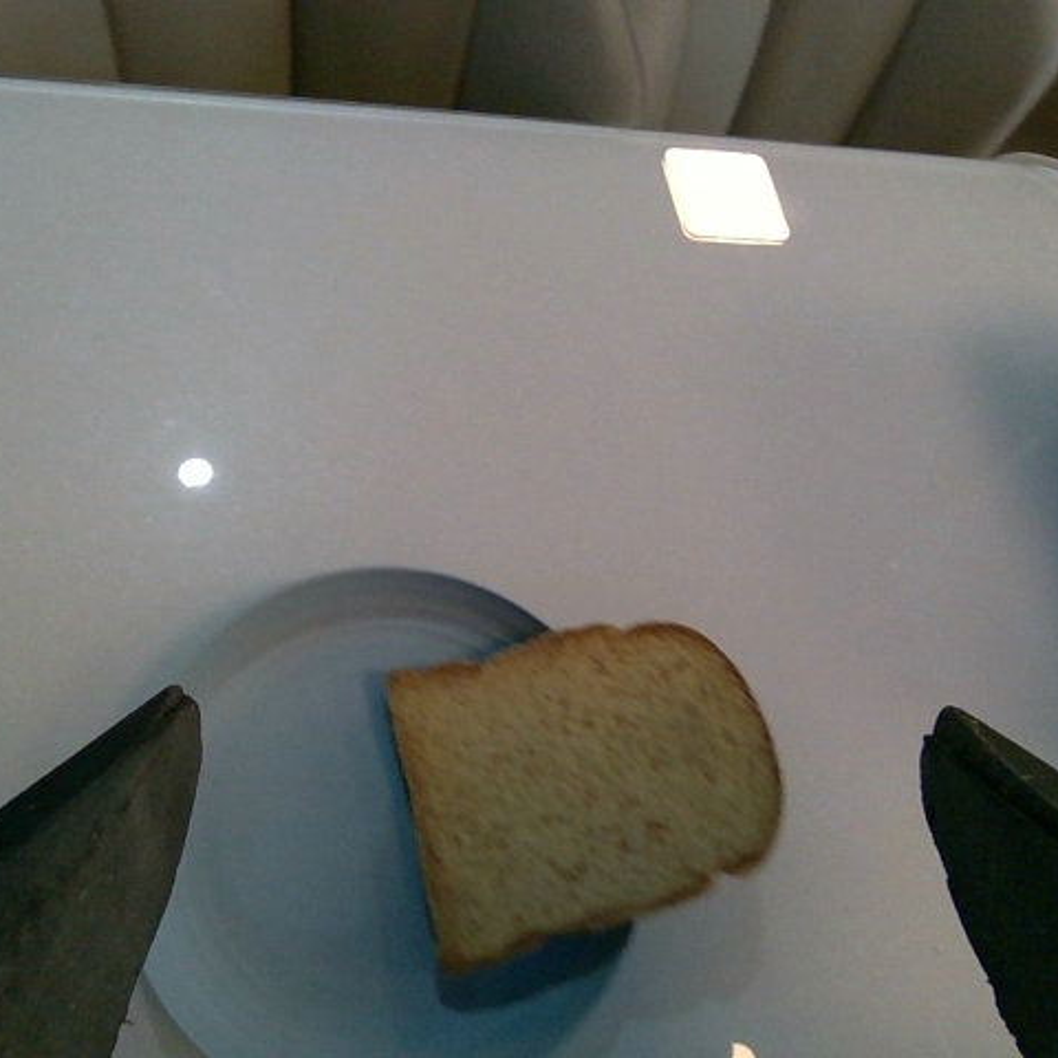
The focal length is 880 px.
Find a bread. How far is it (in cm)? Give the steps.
Position in the image: (578, 783)
Endpoints: (415, 824), (770, 736)
Size in the image = sqrt((770 - 415)^2 + (824 - 736)^2) = 366 px
Actual size: about 13.7 cm
Distance = focal length * actual size / size in the image = 880 * 13.7 / 366 = 32.9 cm
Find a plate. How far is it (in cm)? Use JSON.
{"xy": [270, 882], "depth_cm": 32.3}
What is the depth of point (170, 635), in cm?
37.0
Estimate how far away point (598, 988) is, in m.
0.328
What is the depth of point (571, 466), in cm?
45.3
